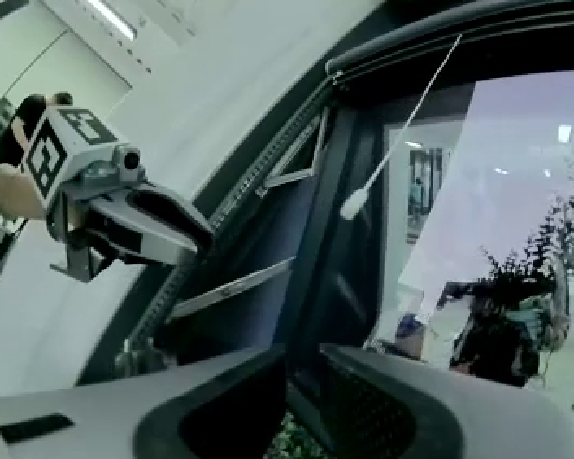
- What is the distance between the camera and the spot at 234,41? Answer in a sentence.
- In camera coordinates, the spot at 234,41 has a depth of 0.484m.
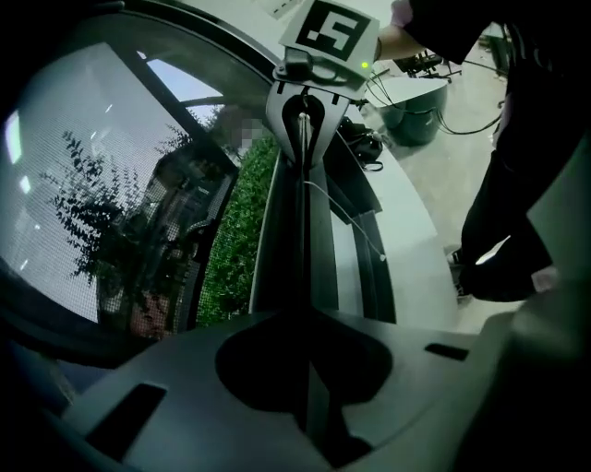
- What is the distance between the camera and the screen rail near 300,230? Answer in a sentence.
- In camera coordinates, the screen rail near 300,230 has a depth of 0.137m.
